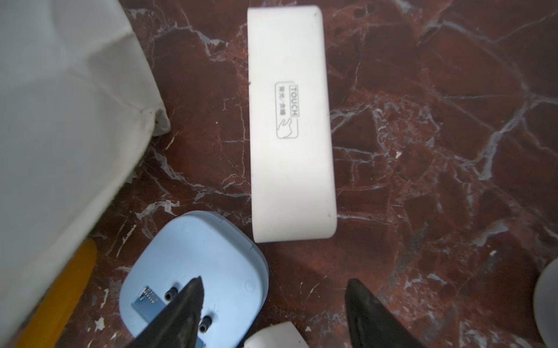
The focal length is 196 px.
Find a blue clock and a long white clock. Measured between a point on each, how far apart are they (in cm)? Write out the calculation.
Blue clock: pixel (194, 264), depth ≈ 13.5 cm
Long white clock: pixel (291, 126), depth ≈ 11.0 cm
Offset across the image ≈ 10.6 cm
Depth offset = 13.5 - 11.0 = 2.5 cm
Total distance = √(offset across the image² + depth offset²) = √(10.6² + 2.5²) = 10.9 cm
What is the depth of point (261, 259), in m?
0.15
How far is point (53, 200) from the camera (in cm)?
10.1
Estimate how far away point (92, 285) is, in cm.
17.9
